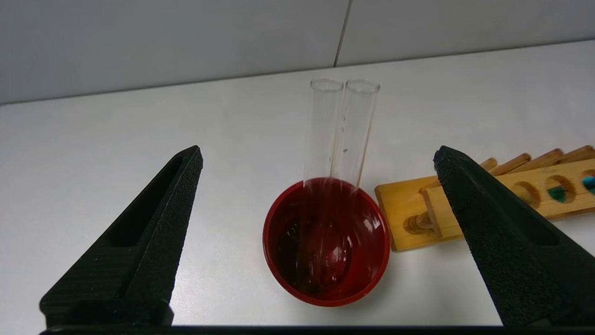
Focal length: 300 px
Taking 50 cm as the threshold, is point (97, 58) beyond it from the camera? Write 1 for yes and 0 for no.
0

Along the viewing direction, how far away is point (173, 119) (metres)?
roughly 0.329 m

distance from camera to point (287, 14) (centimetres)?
roughly 28.7 cm

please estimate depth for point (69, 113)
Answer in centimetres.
roughly 32.7 cm

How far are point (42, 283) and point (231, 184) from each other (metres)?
roughly 0.182 m

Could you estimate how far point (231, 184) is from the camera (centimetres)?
roughly 30.2 cm

